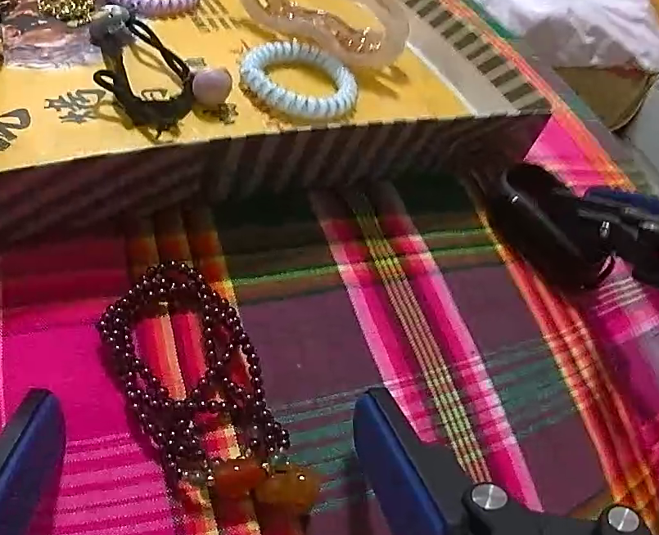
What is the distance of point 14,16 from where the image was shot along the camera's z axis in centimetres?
20.0

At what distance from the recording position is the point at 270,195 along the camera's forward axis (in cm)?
17.8

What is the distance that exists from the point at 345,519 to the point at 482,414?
58 millimetres

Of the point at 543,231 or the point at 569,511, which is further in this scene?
the point at 543,231

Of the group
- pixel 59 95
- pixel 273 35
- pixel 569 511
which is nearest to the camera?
pixel 569 511

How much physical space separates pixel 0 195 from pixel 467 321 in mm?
153

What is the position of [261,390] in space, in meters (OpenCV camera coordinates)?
(-0.017, 0.032, 0.128)

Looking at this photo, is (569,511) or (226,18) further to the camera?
(226,18)

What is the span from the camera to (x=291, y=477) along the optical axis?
0.110 m

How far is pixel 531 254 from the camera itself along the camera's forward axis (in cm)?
20.1

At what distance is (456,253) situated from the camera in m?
0.191

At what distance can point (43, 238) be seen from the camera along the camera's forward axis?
13.6 centimetres

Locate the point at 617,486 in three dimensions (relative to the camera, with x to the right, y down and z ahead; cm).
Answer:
(11.1, 7.8, 15.2)

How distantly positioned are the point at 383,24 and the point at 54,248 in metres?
0.184

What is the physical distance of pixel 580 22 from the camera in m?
0.759

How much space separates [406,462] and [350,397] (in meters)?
0.049

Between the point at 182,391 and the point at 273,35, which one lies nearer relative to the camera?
the point at 182,391

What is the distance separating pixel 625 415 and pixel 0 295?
22.7cm

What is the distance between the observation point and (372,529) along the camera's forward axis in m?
0.120

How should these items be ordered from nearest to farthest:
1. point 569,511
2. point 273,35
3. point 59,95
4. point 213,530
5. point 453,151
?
point 213,530 < point 569,511 < point 59,95 < point 453,151 < point 273,35

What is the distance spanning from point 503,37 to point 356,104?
0.228 metres

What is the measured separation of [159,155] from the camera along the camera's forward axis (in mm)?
129

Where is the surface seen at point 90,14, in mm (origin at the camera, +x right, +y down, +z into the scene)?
(-117, -133, 214)
